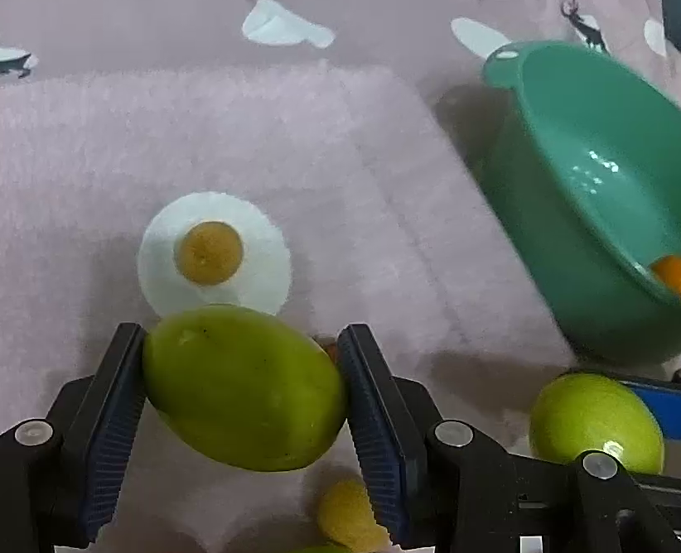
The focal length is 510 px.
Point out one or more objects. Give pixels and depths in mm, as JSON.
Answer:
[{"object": "green fruit", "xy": [243, 388], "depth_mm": 97}, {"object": "pink polka-dot cloth", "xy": [84, 12], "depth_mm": 283}]

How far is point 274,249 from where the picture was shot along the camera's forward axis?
22.9cm

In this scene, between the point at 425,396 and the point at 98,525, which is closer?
the point at 98,525

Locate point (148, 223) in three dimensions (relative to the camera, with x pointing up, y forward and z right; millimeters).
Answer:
(23, 214, -85)

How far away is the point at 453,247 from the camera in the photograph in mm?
233

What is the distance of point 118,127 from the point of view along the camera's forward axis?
217 millimetres

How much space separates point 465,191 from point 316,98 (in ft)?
0.31

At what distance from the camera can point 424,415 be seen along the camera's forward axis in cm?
9.3

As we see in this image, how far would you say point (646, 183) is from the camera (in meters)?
0.33

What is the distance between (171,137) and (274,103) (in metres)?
0.06

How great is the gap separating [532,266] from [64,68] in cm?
27.8

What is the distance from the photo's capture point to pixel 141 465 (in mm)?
166

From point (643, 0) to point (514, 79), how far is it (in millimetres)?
531

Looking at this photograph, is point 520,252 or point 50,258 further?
point 520,252

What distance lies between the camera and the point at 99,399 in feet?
0.28

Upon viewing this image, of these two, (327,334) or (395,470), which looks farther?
(327,334)

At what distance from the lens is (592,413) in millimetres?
117

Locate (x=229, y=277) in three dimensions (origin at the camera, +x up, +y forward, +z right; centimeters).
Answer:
(-0.1, 21.2, -4.7)
